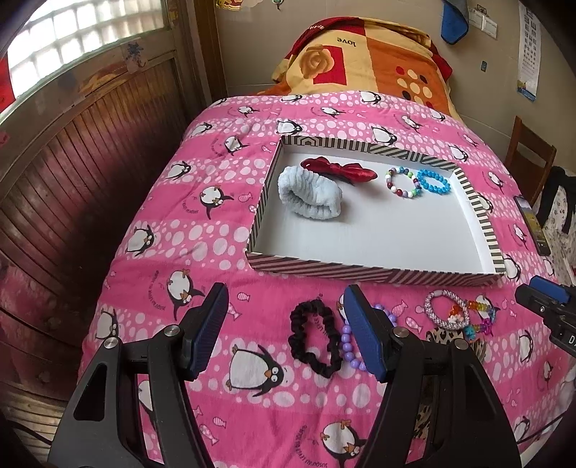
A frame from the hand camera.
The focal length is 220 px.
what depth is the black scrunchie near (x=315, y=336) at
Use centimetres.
19.7 cm from the camera.
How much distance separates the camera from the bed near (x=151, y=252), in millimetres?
Its depth is about 254 mm.
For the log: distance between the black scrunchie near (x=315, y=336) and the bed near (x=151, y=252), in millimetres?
They're about 226 mm apart.
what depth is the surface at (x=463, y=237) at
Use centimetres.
Around 25.3 cm.
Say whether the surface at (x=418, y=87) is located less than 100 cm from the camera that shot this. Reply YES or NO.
YES
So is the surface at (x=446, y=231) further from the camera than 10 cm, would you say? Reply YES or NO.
YES
